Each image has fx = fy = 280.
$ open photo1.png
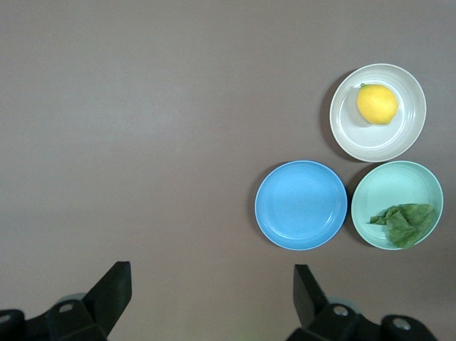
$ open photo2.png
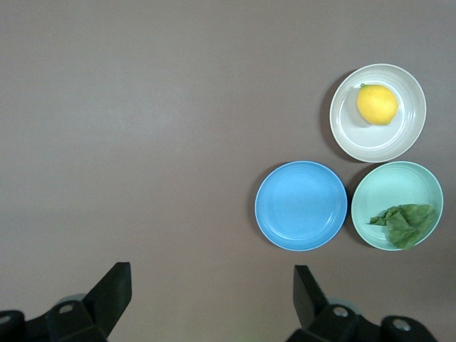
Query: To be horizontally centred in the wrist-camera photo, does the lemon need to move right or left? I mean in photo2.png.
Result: left
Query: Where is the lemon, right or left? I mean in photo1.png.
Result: right
